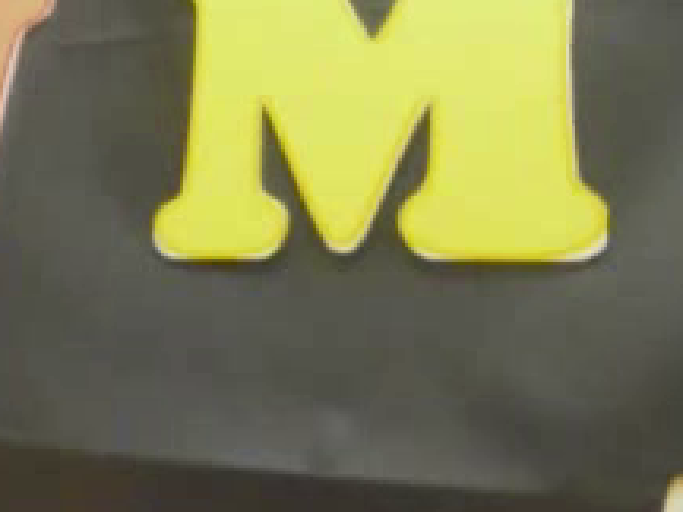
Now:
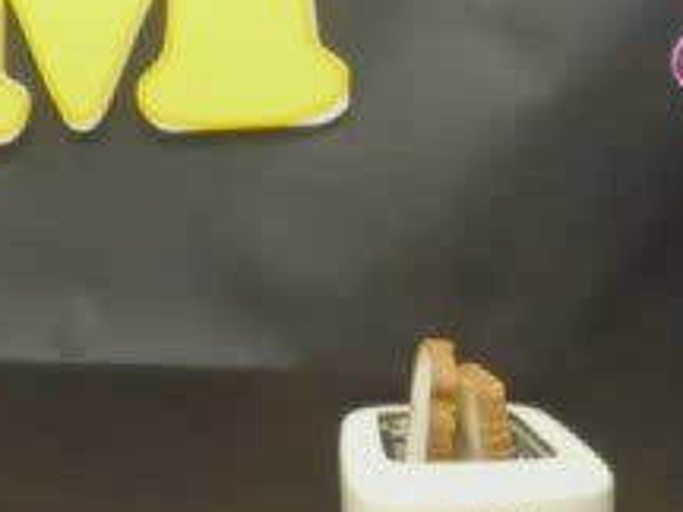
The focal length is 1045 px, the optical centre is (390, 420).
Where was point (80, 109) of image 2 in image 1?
[340, 231]
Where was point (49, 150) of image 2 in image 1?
[305, 267]
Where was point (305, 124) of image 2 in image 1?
[564, 260]
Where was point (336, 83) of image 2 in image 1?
[595, 222]
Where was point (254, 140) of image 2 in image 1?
[513, 273]
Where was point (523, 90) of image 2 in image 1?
out of view
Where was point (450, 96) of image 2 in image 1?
out of view
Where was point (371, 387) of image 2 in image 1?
out of view
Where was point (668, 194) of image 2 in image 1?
out of view
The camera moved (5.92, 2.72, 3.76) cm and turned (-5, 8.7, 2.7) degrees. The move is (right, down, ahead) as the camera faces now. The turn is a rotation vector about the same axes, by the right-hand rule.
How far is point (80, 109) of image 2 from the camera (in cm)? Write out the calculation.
In image 1: (340, 231)
Lens distortion: too large to triangulate
Depth by eye ~ 66.1 cm
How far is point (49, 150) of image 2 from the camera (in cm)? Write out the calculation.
In image 1: (305, 267)
Lens distortion: too large to triangulate
Depth by eye ~ 67.0 cm
